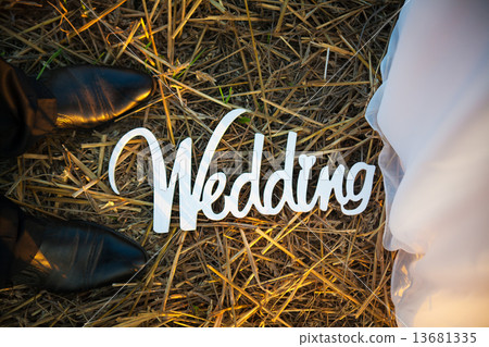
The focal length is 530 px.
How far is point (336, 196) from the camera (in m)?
0.826
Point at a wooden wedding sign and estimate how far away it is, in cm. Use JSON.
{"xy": [220, 181], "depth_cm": 81.3}
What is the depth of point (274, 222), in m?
0.833
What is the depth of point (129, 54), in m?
0.830
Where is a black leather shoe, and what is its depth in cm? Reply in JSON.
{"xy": [73, 256], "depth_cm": 79.3}
